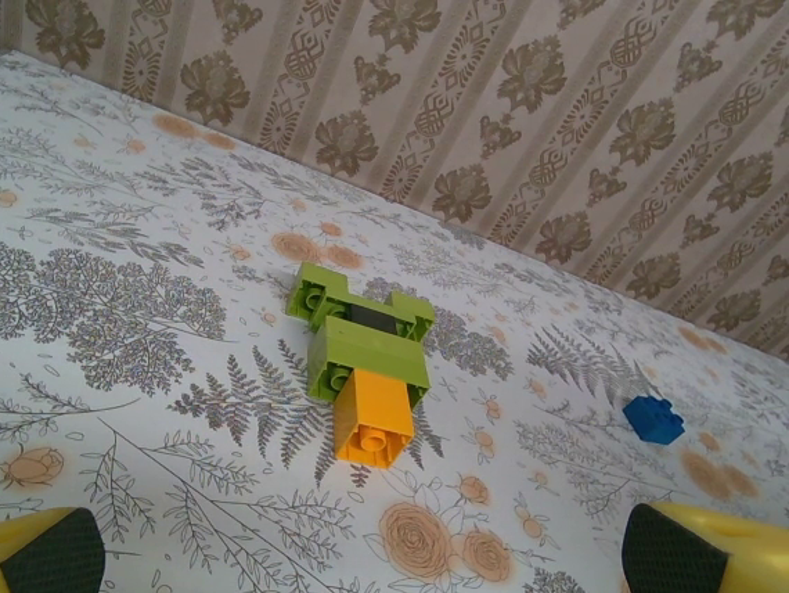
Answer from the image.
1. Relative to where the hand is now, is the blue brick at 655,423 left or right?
right
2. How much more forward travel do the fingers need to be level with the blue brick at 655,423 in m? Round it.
0.28 m
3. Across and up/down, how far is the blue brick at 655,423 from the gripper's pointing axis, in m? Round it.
0.23 m right and 0.17 m down
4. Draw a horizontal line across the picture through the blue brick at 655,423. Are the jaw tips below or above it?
below
